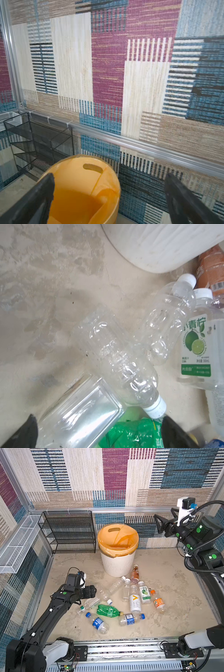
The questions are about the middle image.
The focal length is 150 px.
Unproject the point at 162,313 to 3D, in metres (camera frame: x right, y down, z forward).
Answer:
(0.071, -0.031, 0.225)

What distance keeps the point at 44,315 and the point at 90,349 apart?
0.280 feet

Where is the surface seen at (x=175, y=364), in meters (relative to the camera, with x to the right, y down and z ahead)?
(0.115, 0.050, 0.294)

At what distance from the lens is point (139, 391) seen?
19.3 centimetres

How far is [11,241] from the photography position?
0.203 m

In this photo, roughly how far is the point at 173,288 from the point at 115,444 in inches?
8.78

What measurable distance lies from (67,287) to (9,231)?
10.7 centimetres

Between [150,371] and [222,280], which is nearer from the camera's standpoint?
[150,371]

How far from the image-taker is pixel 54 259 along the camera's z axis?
0.739 ft

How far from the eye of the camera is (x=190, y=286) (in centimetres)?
26.2

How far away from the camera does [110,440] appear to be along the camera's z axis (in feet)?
0.630

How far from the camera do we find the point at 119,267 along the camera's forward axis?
0.271m

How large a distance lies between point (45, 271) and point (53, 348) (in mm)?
107

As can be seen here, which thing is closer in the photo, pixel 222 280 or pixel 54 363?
pixel 54 363

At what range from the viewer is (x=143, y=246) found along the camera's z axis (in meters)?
0.243

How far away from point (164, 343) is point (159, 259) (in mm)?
137

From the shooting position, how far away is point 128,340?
0.190 meters

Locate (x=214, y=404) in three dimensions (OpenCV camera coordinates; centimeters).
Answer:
(17.2, 10.9, 27.4)

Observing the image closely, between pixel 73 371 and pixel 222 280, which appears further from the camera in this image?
pixel 222 280

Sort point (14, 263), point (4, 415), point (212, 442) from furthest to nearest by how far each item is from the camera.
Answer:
point (212, 442)
point (14, 263)
point (4, 415)

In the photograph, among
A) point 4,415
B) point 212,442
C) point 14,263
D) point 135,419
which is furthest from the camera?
point 212,442

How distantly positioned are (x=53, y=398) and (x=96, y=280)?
17.9cm

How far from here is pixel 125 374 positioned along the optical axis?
0.187 metres
